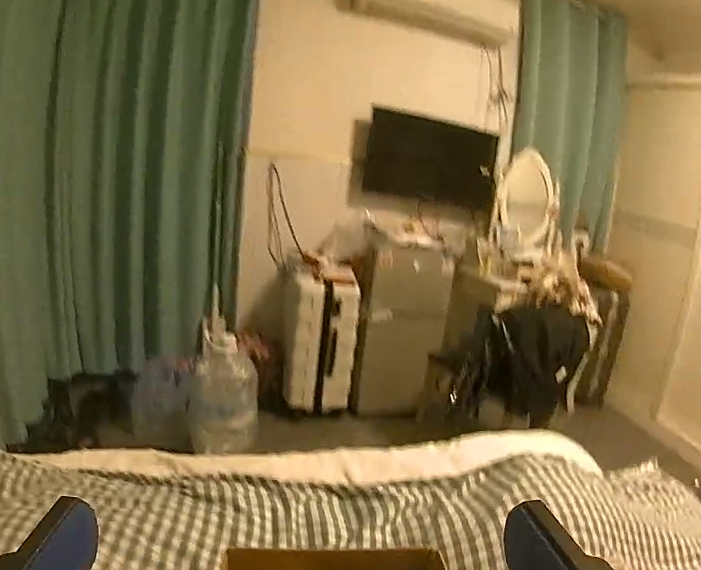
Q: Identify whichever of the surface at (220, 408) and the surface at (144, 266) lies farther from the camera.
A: The surface at (144, 266) sits farther back.
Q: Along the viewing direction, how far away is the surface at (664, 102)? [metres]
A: Maybe 2.43 metres.
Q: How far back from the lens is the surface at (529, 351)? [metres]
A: Estimated at 1.54 metres.
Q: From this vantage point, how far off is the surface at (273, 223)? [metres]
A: Looks like 2.36 metres.
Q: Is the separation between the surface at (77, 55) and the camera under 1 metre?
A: no
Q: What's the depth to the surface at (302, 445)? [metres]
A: I'd say 1.95 metres.
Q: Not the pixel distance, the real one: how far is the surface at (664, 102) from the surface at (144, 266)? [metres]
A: About 3.11 metres apart.
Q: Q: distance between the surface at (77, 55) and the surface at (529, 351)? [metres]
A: Best guess: 2.26 metres.
